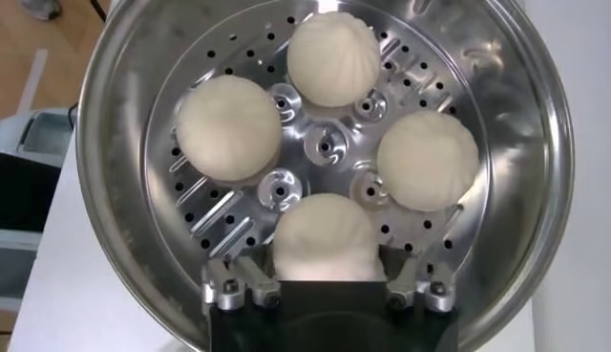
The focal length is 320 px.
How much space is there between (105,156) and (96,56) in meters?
0.058

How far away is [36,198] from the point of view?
75.2 cm

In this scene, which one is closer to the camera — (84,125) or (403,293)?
(403,293)

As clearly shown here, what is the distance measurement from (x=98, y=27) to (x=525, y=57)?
4.957 feet

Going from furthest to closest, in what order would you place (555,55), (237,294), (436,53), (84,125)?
(555,55)
(436,53)
(84,125)
(237,294)

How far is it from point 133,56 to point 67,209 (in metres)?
0.263

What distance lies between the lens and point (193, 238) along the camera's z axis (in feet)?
0.763

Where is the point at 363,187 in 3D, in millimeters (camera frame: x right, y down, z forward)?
(43, 6, 253)

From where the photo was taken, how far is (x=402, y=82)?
27.3 centimetres

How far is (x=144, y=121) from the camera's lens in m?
0.233

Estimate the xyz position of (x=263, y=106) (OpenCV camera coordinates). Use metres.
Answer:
(-0.032, -0.051, 0.221)

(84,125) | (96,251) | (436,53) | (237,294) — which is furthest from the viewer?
(96,251)

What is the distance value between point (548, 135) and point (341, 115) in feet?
0.469

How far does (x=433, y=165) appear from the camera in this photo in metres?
0.226

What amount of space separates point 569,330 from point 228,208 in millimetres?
429

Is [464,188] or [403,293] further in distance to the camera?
[464,188]

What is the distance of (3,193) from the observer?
0.686 meters

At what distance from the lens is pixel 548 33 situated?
0.462 metres

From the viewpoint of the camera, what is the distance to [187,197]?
24.0 cm

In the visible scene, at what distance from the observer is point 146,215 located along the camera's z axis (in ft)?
0.714

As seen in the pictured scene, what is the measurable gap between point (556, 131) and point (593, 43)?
0.421 metres

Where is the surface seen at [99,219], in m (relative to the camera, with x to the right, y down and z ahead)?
(-0.111, 0.021, 0.166)

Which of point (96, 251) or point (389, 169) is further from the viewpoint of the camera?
point (96, 251)
